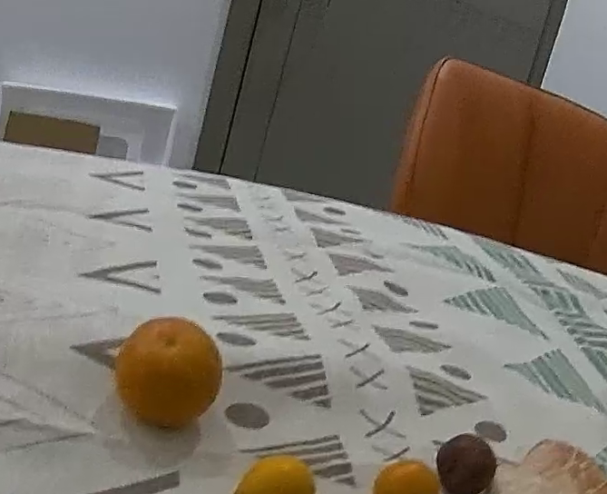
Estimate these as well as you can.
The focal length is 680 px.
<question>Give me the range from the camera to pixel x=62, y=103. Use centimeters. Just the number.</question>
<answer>161.7</answer>
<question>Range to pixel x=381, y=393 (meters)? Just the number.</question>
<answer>0.313</answer>
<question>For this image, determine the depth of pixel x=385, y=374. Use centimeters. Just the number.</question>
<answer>32.4</answer>
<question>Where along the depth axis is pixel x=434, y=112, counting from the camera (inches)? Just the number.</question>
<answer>31.8</answer>
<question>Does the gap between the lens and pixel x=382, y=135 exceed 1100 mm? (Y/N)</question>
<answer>Y</answer>
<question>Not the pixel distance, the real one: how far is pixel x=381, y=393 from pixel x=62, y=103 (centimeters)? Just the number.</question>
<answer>151.9</answer>
